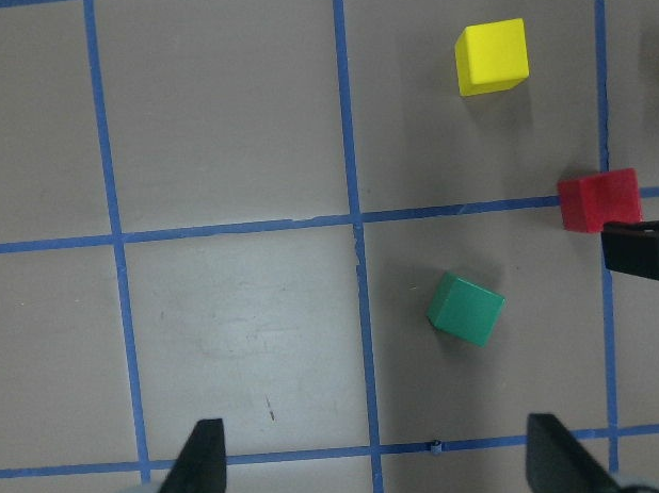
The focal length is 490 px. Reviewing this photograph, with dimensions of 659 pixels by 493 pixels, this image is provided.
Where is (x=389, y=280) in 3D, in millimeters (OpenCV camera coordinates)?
(60, 34, 490)

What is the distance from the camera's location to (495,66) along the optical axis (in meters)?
0.421

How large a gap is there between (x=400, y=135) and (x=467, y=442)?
0.316 meters

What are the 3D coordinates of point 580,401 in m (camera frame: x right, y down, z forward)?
(0.252, 0.156, 0.493)

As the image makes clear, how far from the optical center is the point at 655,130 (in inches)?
18.50

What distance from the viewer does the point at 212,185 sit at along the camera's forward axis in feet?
1.604

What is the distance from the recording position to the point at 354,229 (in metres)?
0.487

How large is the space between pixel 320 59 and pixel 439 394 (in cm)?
35.1

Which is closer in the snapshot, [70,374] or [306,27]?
[306,27]

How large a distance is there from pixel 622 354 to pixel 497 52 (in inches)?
12.48

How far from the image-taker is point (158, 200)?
49.2 centimetres

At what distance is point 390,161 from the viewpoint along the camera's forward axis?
0.480m

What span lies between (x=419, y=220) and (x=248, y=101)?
202 mm

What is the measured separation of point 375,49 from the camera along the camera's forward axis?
0.472 metres

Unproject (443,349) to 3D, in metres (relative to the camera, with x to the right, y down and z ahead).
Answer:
(0.114, 0.104, 0.494)

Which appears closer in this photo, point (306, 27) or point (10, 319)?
point (306, 27)

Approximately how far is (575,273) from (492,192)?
0.115 metres

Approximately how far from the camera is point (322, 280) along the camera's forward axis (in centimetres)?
49.3

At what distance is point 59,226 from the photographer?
0.498 metres

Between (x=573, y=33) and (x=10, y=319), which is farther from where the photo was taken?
(x=10, y=319)
